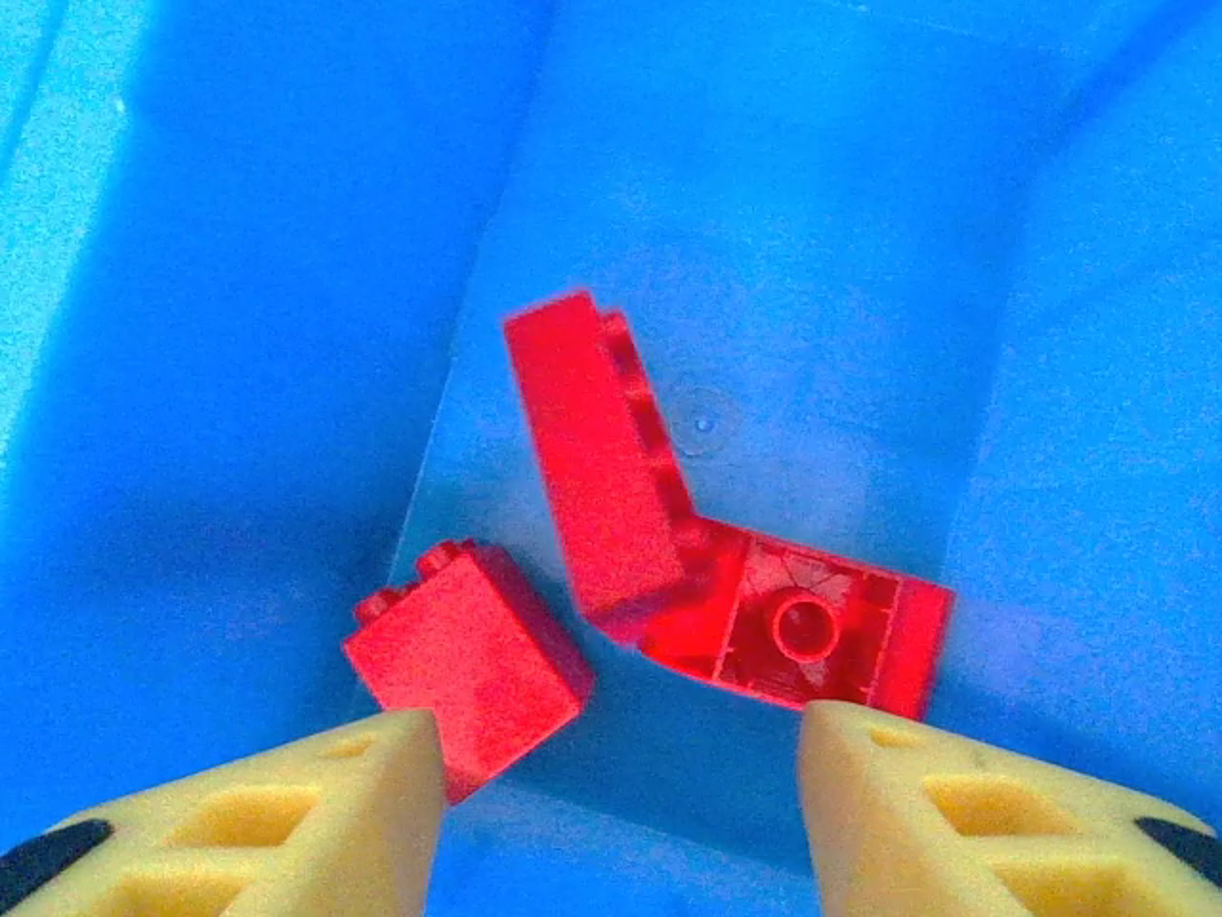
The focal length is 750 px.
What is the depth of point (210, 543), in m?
0.107
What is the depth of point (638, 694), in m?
0.170
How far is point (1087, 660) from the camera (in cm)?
11.2
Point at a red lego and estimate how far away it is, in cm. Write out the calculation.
Position in the image: (464, 644)
Endpoints: (411, 585), (531, 748)
Apparent span = sqrt((531 - 411)**2 + (748 - 585)**2) = 202 px
Real span ~ 3.9 cm
Distance = focal length * real span / apparent span = 750 * 3.9 / 202 = 14.5 cm
